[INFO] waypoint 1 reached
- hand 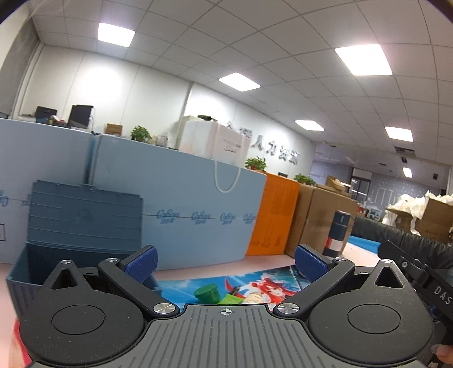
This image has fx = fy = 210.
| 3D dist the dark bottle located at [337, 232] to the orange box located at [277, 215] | 234 millimetres |
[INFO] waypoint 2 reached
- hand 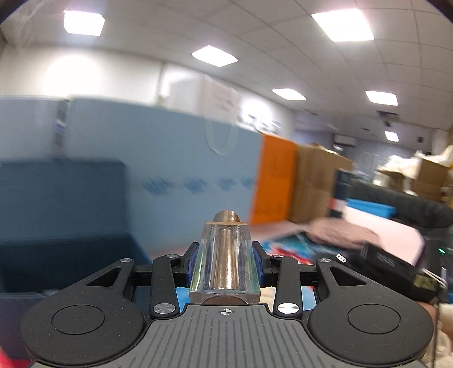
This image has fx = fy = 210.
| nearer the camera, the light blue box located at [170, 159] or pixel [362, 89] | The light blue box located at [170, 159] |
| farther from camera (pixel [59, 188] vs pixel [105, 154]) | Pixel [105, 154] |
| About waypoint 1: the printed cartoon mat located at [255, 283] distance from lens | 503 millimetres |
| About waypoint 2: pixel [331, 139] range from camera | 5813 millimetres |
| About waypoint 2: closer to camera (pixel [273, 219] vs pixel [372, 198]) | Pixel [273, 219] |
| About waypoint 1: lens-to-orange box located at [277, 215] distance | 720 millimetres |
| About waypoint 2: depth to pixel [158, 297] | 67 millimetres |
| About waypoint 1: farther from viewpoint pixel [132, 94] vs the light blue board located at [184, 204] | Pixel [132, 94] |
